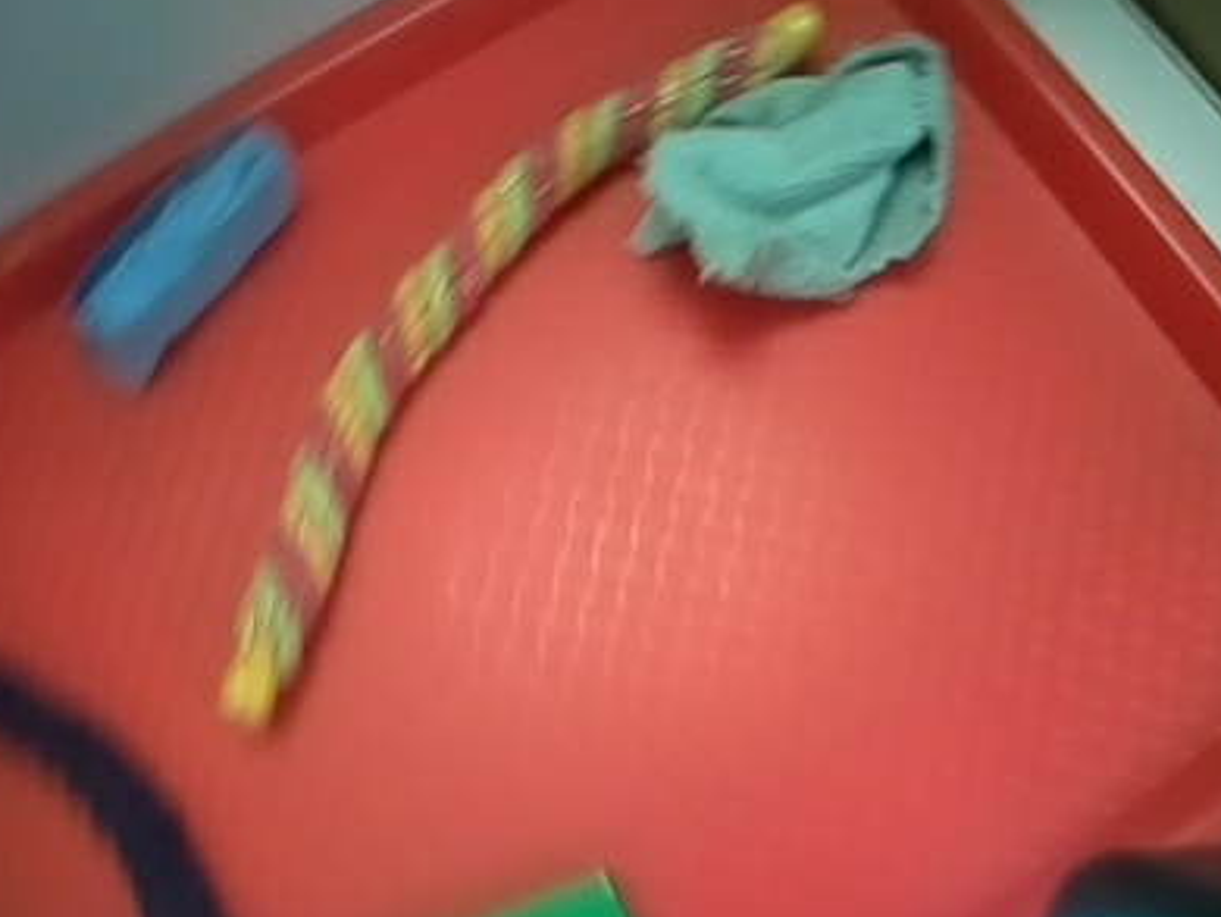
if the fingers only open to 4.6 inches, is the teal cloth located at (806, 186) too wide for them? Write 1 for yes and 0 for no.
0
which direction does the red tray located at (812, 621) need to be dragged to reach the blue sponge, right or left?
left
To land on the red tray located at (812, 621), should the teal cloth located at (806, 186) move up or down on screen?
down
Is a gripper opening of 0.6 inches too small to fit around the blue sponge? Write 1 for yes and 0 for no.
1
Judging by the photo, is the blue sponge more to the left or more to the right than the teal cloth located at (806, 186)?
left
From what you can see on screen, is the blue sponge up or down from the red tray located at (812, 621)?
up
